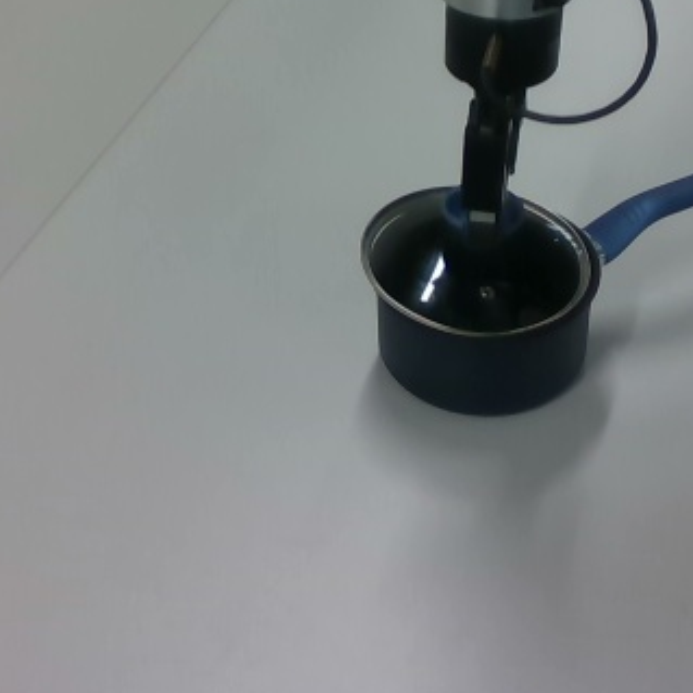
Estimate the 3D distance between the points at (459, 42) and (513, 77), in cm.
4.0
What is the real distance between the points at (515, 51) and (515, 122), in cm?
6.1
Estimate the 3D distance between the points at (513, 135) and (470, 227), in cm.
6.9
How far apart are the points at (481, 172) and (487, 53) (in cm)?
7.5
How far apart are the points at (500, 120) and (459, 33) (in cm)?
6.2
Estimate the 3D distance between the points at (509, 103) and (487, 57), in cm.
3.7
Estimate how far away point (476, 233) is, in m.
0.88
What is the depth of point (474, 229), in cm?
87.7
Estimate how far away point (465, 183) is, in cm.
84.0
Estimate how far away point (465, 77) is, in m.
0.84
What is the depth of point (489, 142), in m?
0.82
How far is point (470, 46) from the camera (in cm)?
82.9
